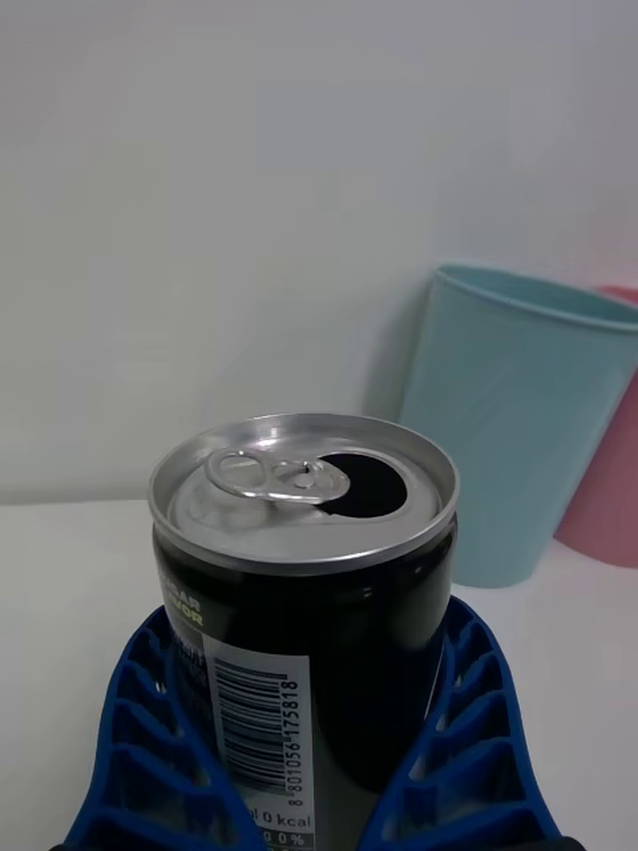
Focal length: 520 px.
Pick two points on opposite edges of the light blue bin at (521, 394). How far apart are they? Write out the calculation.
Real size ~ 26.5 cm
Opposite edges: (471, 583), (545, 280)
Size in pixels = sqrt((545 - 471)**2 + (583 - 280)**2) = 312 px
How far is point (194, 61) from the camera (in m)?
0.32
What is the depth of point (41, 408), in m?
0.39
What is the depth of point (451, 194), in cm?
41.3
